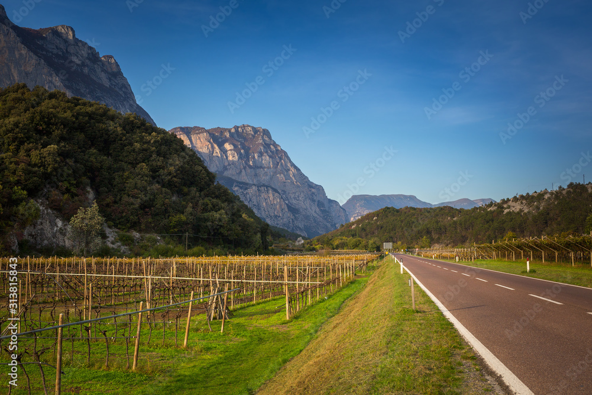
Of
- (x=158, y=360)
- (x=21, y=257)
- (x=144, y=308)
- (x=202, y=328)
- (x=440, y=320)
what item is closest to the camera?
(x=440, y=320)

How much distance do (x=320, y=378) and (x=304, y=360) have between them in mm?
3294

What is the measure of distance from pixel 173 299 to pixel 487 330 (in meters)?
21.7

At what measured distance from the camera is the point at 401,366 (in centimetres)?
582

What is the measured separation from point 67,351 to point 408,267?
28.3 m

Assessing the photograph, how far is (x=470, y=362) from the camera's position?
564 centimetres

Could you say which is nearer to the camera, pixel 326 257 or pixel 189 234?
pixel 326 257

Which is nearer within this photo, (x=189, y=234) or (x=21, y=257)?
(x=21, y=257)

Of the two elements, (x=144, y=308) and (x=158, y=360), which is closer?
(x=158, y=360)

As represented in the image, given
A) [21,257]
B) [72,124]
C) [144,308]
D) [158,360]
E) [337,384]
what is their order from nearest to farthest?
[337,384], [158,360], [144,308], [21,257], [72,124]

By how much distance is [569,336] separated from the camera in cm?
672

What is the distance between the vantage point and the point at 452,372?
529 centimetres

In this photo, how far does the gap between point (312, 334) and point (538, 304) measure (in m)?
8.28

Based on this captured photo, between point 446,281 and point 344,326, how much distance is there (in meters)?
9.41

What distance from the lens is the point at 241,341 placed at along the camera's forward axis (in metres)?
14.2

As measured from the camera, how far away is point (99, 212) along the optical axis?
67.9 meters

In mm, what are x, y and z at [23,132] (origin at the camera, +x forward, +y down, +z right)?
(60531, -11422, -48151)

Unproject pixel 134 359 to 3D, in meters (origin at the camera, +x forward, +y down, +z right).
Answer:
(9.91, 4.68, -4.69)

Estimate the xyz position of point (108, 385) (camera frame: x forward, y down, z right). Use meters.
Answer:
(8.90, 4.90, -4.88)

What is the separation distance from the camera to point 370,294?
20391 mm

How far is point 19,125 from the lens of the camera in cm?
6053

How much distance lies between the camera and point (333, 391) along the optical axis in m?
5.71

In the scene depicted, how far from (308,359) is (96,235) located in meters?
57.9
